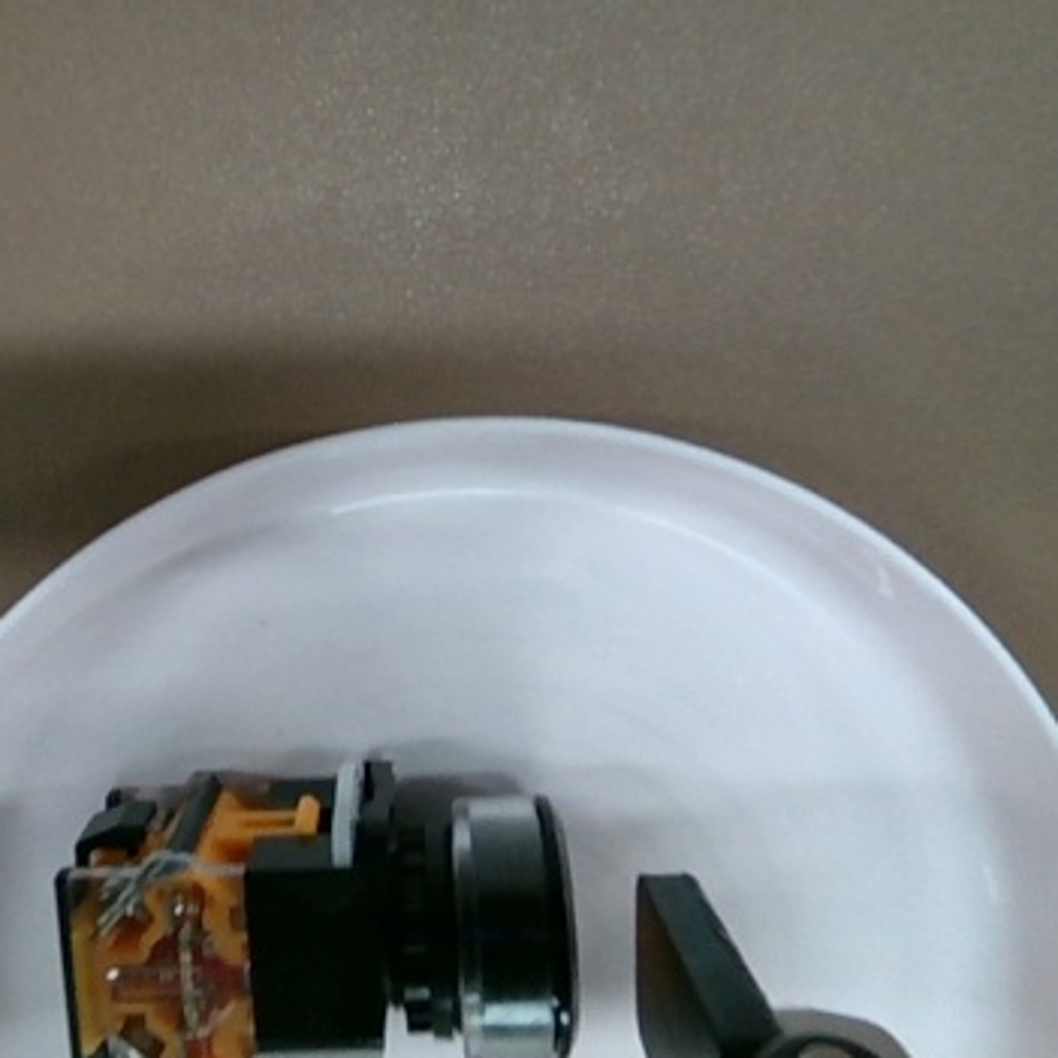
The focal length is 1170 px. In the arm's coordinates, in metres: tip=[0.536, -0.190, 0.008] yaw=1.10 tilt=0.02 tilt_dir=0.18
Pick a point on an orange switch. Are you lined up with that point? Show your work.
Orange switch: pixel (302, 944)
Where the gripper would land: (291, 899)
Error right in the picture ≈ 0.002 m
Error up in the picture ≈ 0.001 m
Picture right, in the arm's axes = (cos(yaw), sin(yaw)) = (cos(1.10), sin(1.10)) = (0.454, 0.891)
Picture up, in the arm's axes = (-sin(yaw), cos(yaw)) = (-0.891, 0.454)
Move = error right * picture right + error up * picture up = 0.002 * (0.454, 0.891) + 0.001 * (-0.891, 0.454) = (0.000, 0.002) m
Goal = tip + move = (0.536, -0.190) + (0.000, 0.002) = (0.536, -0.188) m
Length of the move = sqrt(0.000^2 + 0.002^2) = 0.002 m
Lined up (within 0.02 m)? 0.002 < 0.02, so yes
